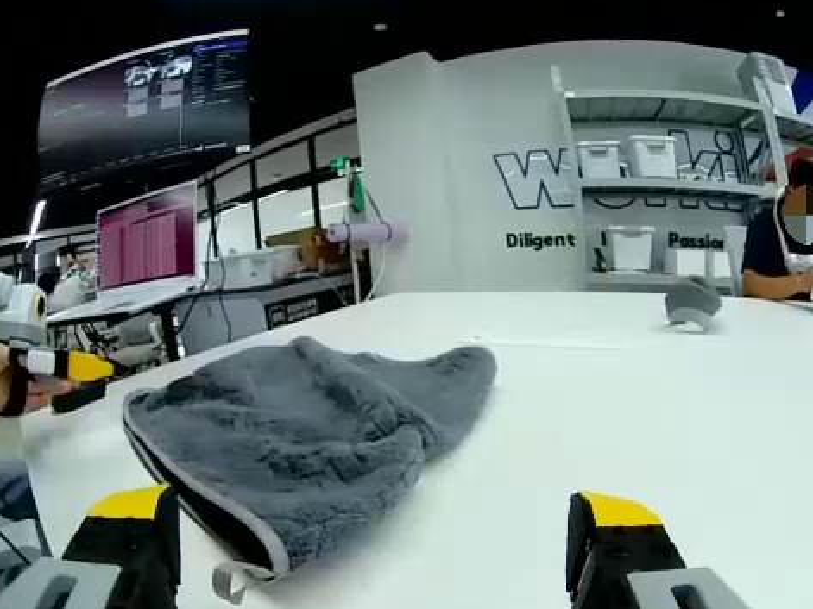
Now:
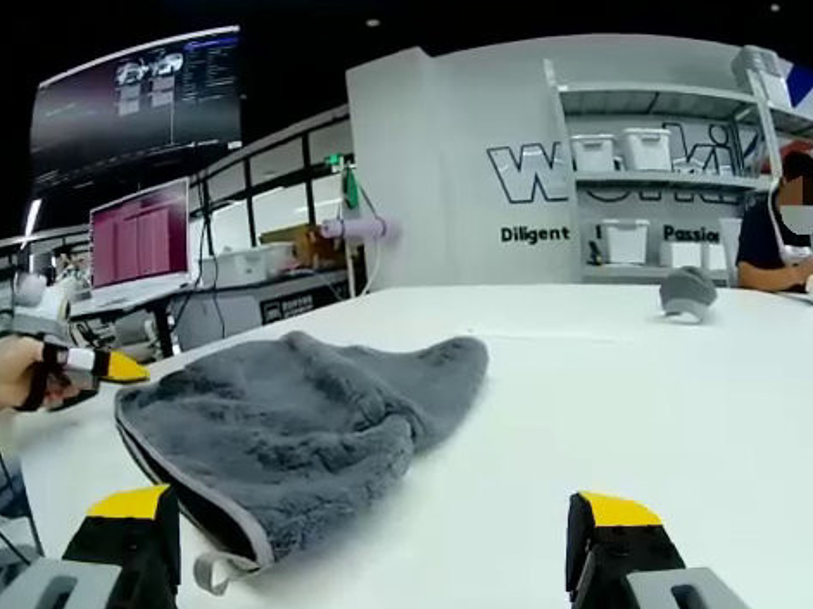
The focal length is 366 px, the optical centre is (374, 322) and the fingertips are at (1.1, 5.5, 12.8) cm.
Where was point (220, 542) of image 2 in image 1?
[233, 550]
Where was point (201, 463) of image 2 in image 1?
[212, 470]
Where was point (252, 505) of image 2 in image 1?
[267, 514]
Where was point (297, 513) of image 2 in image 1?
[313, 523]
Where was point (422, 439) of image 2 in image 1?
[432, 448]
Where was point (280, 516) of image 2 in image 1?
[296, 526]
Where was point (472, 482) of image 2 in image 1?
[480, 491]
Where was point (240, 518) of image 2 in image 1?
[257, 527]
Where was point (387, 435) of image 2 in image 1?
[399, 446]
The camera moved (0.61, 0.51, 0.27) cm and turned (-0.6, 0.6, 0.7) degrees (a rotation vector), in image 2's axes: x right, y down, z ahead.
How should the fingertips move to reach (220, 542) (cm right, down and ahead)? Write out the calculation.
In image 1: (233, 550)
Lens distortion: too large to triangulate
Depth ~ 16.1 cm
Right of the camera ~ -8.5 cm
Down from the camera ~ 12.1 cm
Offset = (right, down, depth) - fingertips = (-8.5, 12.1, 16.1) - (1.1, 5.5, 12.8) = (-9.6, 6.6, 3.3) cm
Between the fingers? no
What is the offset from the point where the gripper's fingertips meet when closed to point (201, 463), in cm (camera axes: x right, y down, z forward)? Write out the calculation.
In image 1: (212, 470)
Lens distortion: too large to triangulate
Depth ~ 22.5 cm
Right of the camera ~ -12.3 cm
Down from the camera ~ 10.0 cm
Offset = (right, down, depth) - fingertips = (-12.3, 10.0, 22.5) - (1.1, 5.5, 12.8) = (-13.4, 4.5, 9.7) cm
Between the fingers? no
